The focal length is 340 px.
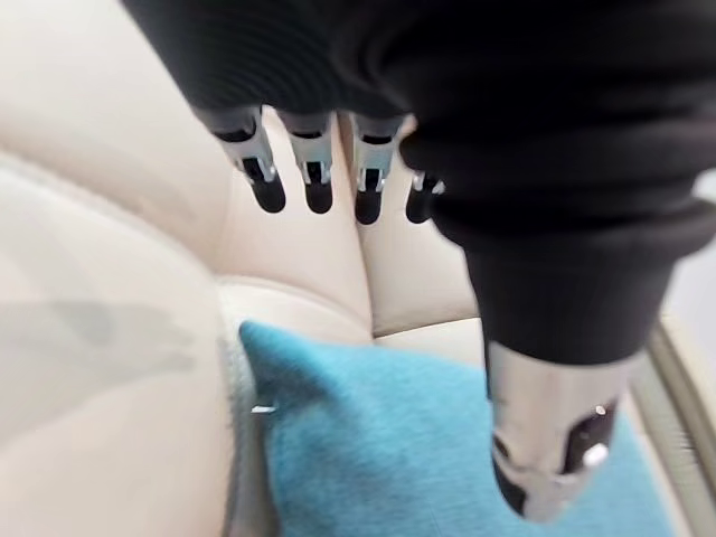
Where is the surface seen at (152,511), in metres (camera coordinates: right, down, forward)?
(-0.075, 0.082, 0.119)

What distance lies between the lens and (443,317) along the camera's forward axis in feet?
1.49

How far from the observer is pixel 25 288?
10.7cm

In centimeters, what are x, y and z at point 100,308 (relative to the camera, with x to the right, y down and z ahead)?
(-9.9, 1.1, 12.6)

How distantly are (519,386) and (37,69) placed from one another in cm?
19.4

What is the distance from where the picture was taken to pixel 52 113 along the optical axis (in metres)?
0.13

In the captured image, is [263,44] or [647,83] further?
[263,44]

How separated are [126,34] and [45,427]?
0.18m

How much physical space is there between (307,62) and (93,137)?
0.424ft

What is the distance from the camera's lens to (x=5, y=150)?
0.11m

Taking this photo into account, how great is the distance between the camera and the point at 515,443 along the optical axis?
7.1 cm

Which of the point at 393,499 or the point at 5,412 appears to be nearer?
the point at 5,412

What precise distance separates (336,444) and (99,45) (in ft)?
0.72

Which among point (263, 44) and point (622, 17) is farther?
point (263, 44)

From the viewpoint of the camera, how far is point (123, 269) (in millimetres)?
139

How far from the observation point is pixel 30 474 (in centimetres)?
9.5

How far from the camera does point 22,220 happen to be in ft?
0.37

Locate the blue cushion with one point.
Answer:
(436, 449)
